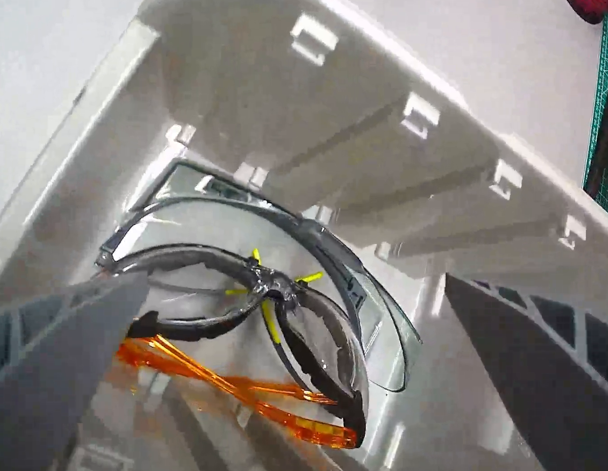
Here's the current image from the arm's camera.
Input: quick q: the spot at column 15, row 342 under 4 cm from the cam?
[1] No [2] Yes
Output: [1] No
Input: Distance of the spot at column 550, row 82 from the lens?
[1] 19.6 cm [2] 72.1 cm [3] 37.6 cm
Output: [3] 37.6 cm
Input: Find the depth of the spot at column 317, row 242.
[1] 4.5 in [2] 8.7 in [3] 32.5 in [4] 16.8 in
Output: [2] 8.7 in
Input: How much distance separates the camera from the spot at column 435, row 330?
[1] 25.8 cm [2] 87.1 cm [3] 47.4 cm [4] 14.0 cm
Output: [1] 25.8 cm
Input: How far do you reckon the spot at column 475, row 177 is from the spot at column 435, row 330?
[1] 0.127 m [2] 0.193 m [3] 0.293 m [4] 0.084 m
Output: [1] 0.127 m
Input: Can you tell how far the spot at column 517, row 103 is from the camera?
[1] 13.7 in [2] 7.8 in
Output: [1] 13.7 in
